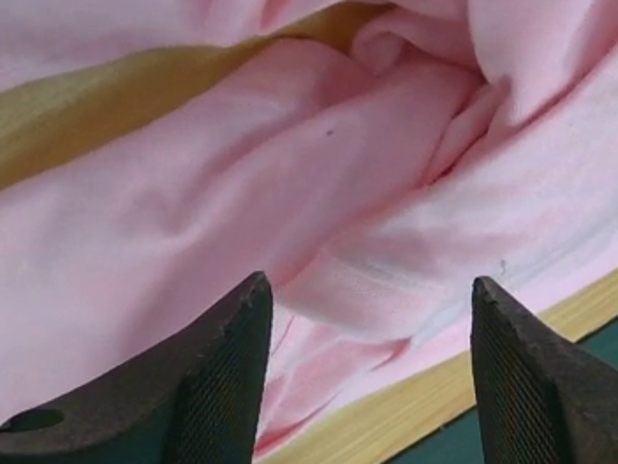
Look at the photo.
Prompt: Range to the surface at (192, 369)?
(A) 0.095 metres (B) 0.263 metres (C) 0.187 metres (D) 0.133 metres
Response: (A) 0.095 metres

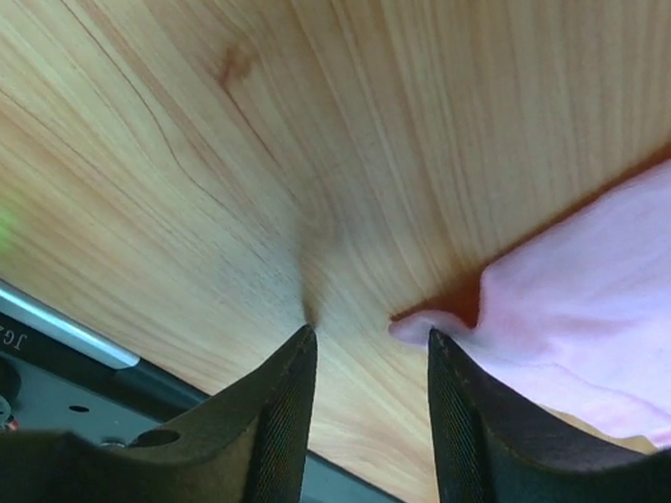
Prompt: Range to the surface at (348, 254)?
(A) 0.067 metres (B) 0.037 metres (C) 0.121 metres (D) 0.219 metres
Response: (C) 0.121 metres

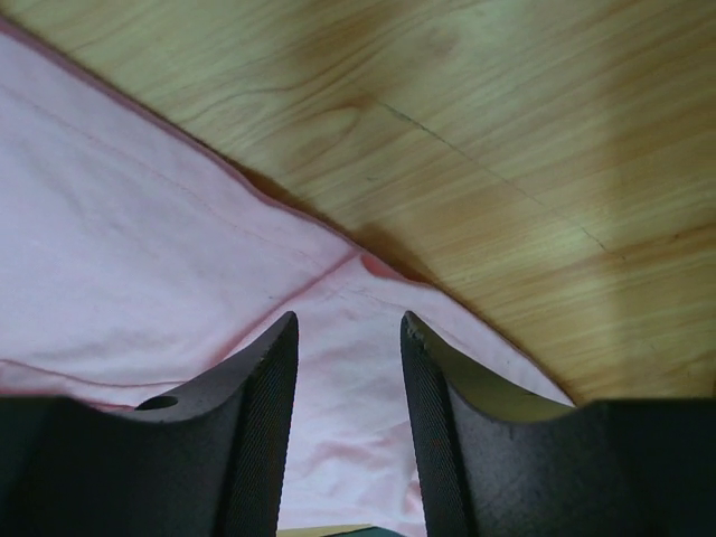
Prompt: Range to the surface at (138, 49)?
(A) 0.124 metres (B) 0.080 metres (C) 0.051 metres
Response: (A) 0.124 metres

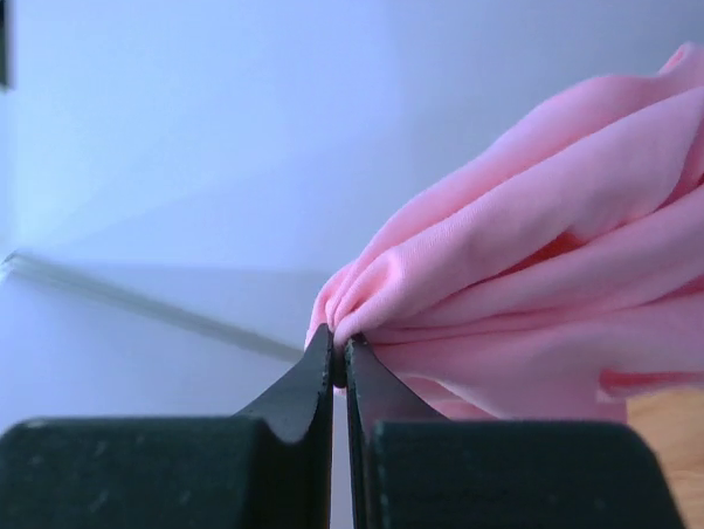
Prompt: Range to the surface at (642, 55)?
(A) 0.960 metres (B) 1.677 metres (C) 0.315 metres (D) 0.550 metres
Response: (D) 0.550 metres

